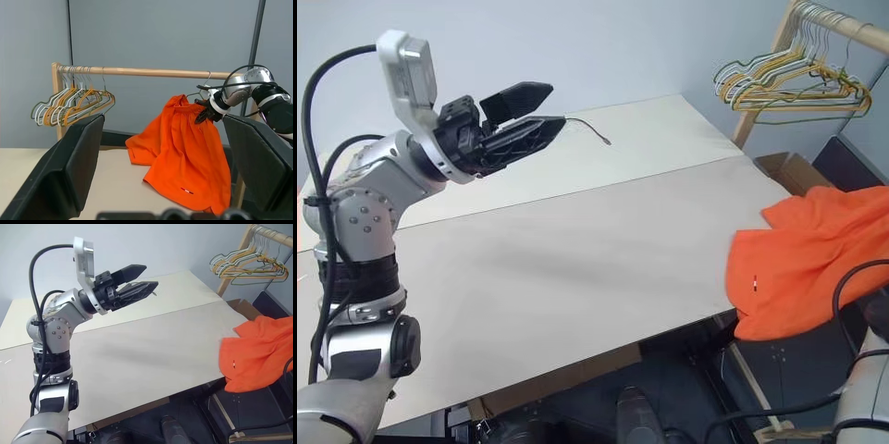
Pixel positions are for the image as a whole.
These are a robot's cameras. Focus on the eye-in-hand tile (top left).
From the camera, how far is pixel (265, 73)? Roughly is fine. Along the camera's viewing axis, pixel (265, 73) is 41 cm out.
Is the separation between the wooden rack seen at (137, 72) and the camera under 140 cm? yes
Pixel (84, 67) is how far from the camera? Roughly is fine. Relative to the camera, pixel (84, 67) sits at a depth of 64 cm.
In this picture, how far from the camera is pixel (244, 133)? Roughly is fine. The z-distance from the camera to pixel (244, 133) is 8 cm.
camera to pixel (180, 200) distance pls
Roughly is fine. The z-distance from the camera to pixel (180, 200) is 46 cm.
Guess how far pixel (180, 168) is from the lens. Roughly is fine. In this image, the depth of pixel (180, 168) is roughly 56 cm.
